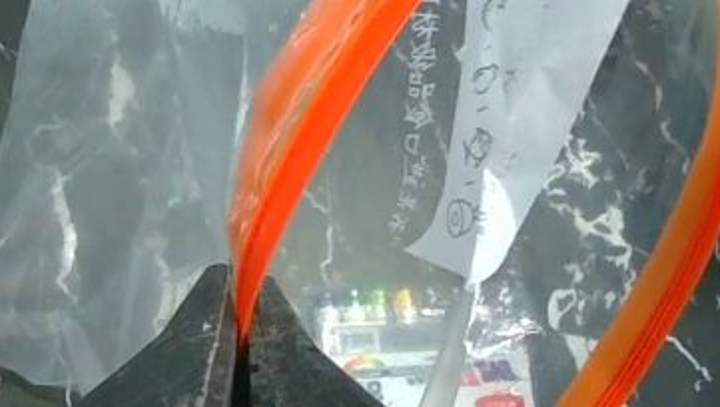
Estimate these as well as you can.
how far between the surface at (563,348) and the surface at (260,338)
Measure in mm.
Approx. 194 millimeters.
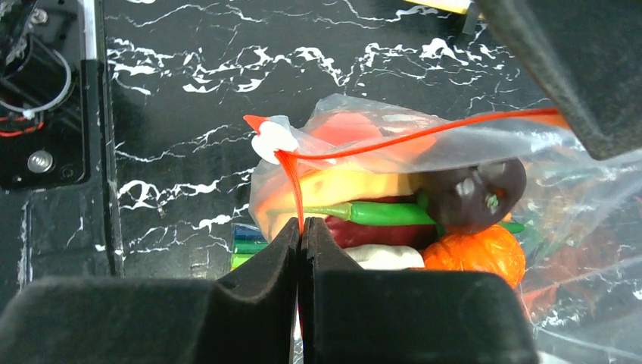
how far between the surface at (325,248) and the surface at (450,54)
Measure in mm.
Approx. 359 millimeters.
